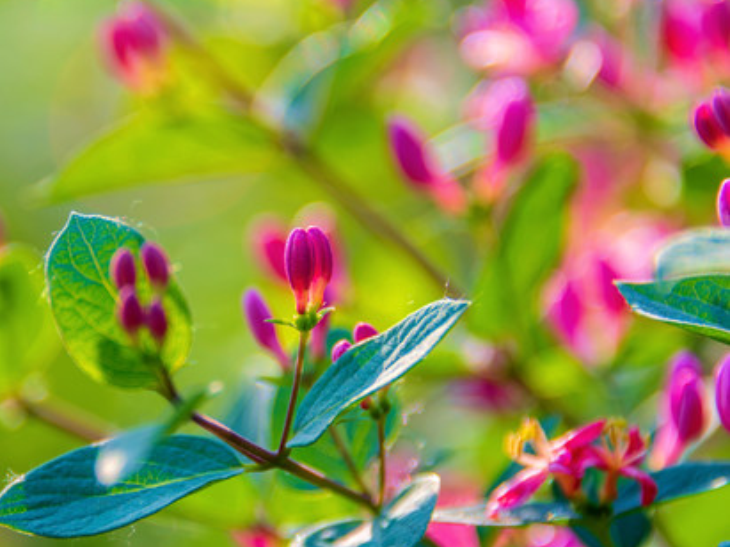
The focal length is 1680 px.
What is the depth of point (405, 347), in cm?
19.7
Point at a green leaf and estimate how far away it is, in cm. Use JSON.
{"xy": [112, 505], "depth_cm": 20.6}
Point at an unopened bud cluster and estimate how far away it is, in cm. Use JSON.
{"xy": [135, 301], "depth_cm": 20.6}
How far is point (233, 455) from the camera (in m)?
0.21
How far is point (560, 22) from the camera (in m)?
0.32
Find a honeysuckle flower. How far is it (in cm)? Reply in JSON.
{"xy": [542, 464], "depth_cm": 21.6}
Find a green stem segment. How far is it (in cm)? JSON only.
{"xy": [293, 395], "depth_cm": 20.6}
